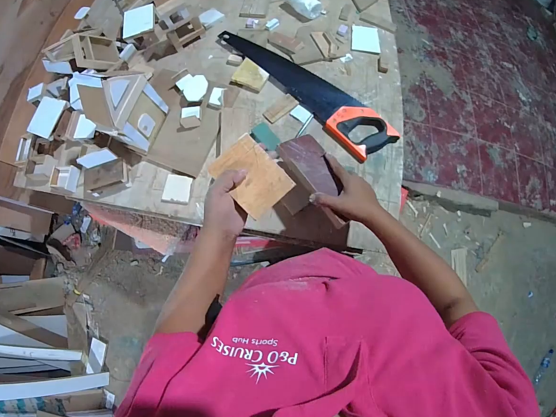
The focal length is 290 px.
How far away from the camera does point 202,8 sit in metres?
0.743

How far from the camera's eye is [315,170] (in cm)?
54.3

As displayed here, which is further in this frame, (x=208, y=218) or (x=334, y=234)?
(x=334, y=234)

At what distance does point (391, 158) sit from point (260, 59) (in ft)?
1.357

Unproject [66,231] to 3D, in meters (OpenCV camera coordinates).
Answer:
(-1.214, 0.129, 1.364)

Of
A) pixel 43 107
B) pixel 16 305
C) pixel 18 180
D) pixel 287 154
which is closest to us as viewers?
pixel 287 154

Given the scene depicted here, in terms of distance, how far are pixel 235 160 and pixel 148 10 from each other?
26.05 inches

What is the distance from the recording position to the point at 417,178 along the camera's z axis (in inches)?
49.41

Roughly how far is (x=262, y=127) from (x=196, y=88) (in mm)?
185

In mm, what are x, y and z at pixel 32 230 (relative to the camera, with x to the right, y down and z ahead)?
(-1363, 113, 1215)

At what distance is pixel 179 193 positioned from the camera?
629 mm

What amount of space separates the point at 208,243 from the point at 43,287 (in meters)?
1.472

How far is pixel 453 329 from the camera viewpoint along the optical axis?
0.285 meters

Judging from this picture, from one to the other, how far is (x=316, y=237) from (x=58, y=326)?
154.2 centimetres

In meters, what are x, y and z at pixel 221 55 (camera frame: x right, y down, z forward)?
(-0.138, -0.421, 0.714)

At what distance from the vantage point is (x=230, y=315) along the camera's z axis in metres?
0.291

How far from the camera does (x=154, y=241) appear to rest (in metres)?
0.716

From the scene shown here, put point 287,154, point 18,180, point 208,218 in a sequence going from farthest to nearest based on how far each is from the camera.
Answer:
point 18,180 > point 287,154 > point 208,218

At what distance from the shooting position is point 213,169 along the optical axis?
0.408 meters

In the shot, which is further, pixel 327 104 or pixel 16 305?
pixel 16 305

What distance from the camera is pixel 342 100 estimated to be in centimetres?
67.8

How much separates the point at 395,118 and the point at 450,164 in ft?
2.697

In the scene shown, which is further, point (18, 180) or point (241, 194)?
point (18, 180)
